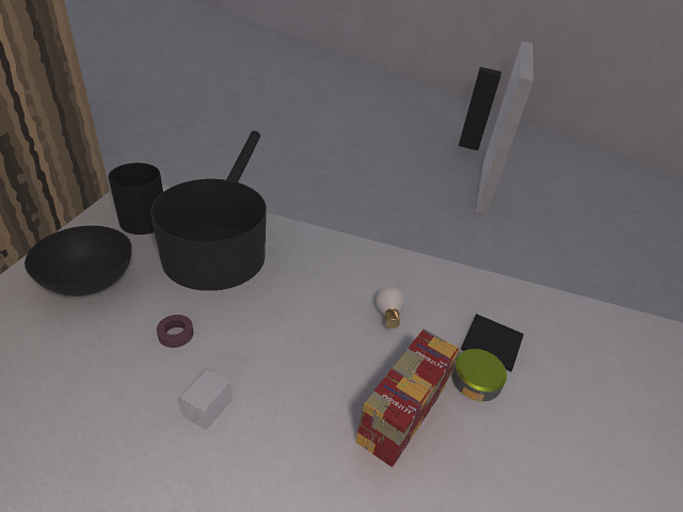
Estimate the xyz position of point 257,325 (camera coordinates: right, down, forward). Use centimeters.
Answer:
(-14.3, 12.0, 85.6)

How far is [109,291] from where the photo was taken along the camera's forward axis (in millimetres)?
886

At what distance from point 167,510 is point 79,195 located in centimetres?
77.7

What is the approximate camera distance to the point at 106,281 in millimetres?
834

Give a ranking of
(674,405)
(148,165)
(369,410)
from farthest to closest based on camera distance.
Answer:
1. (148,165)
2. (674,405)
3. (369,410)

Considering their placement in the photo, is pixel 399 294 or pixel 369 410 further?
pixel 399 294

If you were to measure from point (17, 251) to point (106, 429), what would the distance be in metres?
0.51

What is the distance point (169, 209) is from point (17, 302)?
0.942 ft

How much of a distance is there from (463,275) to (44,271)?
0.77 meters

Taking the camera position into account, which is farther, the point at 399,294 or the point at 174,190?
the point at 174,190

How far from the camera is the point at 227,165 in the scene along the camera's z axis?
246.7 cm

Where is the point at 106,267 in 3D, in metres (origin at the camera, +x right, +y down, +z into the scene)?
(-0.427, 0.020, 0.924)

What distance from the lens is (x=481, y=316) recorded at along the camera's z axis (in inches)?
35.87

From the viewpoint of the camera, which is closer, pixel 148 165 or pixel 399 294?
pixel 399 294

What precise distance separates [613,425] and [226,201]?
808 millimetres

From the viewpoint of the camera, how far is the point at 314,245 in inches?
40.79

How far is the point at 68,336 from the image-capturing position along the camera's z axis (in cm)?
80.5

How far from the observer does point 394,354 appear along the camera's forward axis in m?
0.83

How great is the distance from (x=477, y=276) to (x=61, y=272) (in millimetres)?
784

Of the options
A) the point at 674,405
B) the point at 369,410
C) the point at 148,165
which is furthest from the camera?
the point at 148,165

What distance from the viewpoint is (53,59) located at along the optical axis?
0.97 meters

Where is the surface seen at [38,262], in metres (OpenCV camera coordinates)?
(-0.513, 0.012, 0.871)

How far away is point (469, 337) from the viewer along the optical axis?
0.87m
